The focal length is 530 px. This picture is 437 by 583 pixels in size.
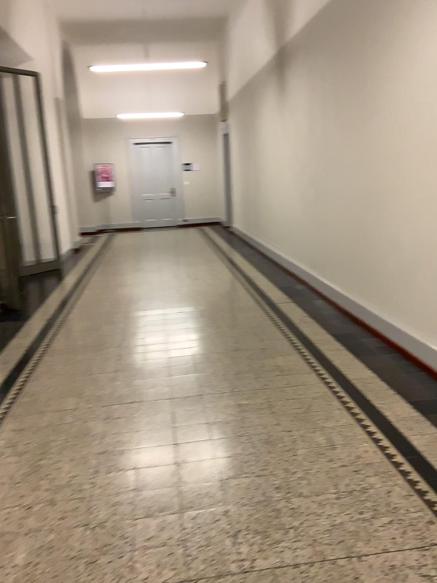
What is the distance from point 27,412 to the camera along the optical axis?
11.1 feet

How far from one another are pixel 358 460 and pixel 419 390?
0.92m

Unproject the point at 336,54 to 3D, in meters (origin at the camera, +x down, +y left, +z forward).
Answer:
(-2.17, -1.08, 4.79)

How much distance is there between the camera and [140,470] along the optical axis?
2652mm

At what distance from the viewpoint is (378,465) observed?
258cm

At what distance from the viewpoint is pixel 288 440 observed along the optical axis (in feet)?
9.41

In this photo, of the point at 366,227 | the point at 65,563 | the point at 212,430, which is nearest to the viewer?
the point at 65,563

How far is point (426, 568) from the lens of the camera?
1929 mm

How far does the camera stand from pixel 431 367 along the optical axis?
352 cm

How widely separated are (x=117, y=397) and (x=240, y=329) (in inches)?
62.4

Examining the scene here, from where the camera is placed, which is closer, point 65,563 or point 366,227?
point 65,563

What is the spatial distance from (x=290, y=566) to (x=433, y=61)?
285 cm

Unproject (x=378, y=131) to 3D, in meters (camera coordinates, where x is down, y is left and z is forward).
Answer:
(-1.21, -1.21, 3.98)

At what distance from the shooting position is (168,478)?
8.45 feet

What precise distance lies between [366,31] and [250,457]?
11.0 feet

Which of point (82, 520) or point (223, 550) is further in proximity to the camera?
point (82, 520)

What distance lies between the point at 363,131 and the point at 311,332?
1727 mm

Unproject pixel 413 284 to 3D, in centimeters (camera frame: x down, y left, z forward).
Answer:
(-5, -135, 366)

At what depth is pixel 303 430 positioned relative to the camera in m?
2.97

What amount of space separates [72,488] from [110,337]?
2321 mm

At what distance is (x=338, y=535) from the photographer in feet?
6.95

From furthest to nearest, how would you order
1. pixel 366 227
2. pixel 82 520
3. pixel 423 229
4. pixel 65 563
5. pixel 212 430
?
pixel 366 227 > pixel 423 229 > pixel 212 430 > pixel 82 520 > pixel 65 563

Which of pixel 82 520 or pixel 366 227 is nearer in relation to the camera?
pixel 82 520
